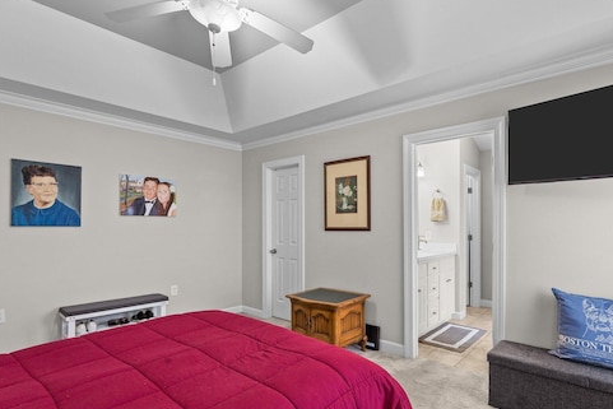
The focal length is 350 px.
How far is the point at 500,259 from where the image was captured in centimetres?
267

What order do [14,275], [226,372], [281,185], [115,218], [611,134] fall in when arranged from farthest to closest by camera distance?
1. [281,185]
2. [115,218]
3. [14,275]
4. [611,134]
5. [226,372]

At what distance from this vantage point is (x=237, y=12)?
2.08 metres

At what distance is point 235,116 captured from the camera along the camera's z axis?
4383 mm

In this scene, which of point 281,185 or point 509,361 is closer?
point 509,361

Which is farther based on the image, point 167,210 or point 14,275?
point 167,210

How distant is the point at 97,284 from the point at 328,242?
2506 mm

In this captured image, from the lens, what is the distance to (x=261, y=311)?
188 inches

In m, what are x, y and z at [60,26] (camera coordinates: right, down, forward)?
(-1.94, -1.41, 3.06)

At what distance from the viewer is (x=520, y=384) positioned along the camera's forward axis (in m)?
2.17

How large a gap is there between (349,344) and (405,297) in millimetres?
797

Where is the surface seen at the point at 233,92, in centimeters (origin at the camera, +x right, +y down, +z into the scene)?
(-80, -127, 414)

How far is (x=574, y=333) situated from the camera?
209 centimetres

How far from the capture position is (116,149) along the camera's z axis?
4.09 meters

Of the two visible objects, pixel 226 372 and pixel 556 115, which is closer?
pixel 226 372

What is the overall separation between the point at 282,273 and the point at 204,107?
2256 mm

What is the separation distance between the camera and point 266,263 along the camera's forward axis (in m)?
4.78

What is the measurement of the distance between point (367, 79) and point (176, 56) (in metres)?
2.00

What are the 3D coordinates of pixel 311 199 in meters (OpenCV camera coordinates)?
(0.08, -0.05, 4.29)

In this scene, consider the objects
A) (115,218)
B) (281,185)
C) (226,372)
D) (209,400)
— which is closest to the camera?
(209,400)

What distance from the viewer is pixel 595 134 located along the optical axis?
212 cm

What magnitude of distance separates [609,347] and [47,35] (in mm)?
4625

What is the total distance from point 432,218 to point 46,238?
4426 mm
